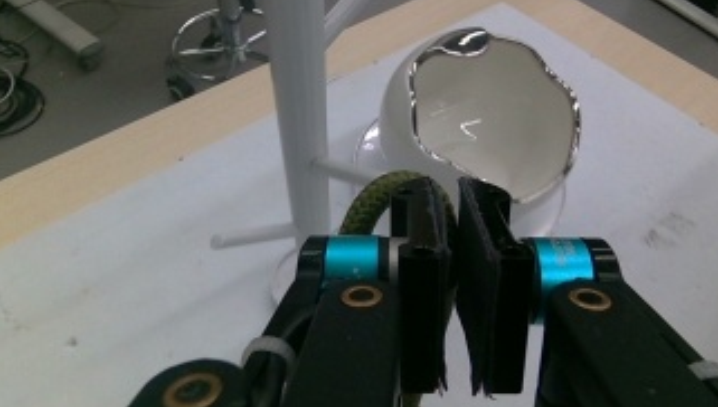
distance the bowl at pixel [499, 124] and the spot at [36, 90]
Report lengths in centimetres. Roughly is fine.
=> 141 centimetres
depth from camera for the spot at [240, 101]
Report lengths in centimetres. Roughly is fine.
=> 45 centimetres
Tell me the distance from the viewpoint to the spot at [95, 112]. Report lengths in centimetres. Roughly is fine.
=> 132 centimetres
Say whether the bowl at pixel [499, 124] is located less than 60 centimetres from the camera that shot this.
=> Yes
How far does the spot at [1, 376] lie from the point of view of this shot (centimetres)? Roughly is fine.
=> 29 centimetres
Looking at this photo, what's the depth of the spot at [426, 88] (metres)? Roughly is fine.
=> 0.32 metres
